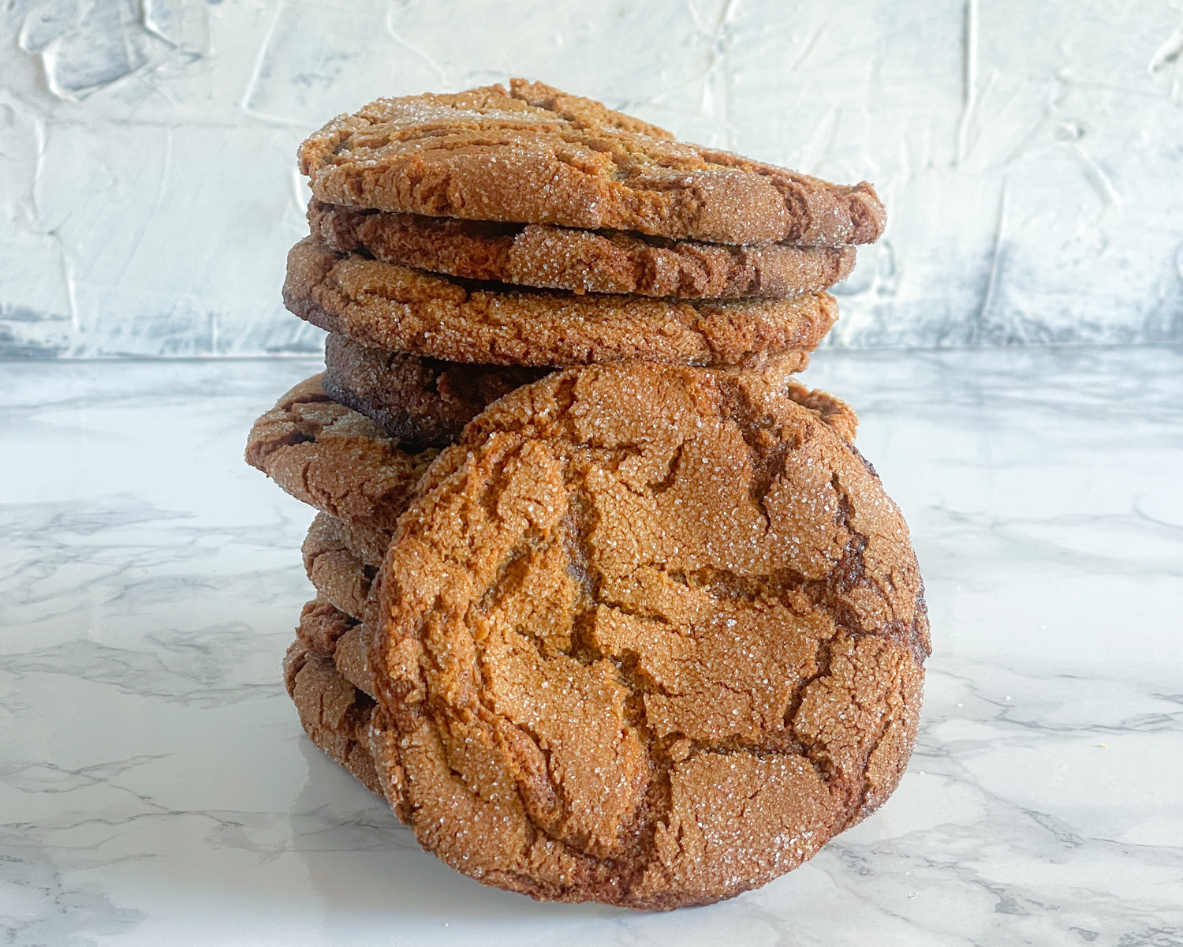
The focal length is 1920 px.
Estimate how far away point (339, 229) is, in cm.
31.5
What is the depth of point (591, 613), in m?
0.287
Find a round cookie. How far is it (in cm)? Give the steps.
Pixel: (569, 170)
Edges: (309, 141), (882, 212)
Apparent span = √((882 − 309)² + (212 − 141)²) = 577 px
True span ≈ 9.0 cm
Depth = focal length × true span ÷ apparent span = 1920 × 9.0 ÷ 577 = 29.9 cm
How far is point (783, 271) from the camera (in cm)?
30.1
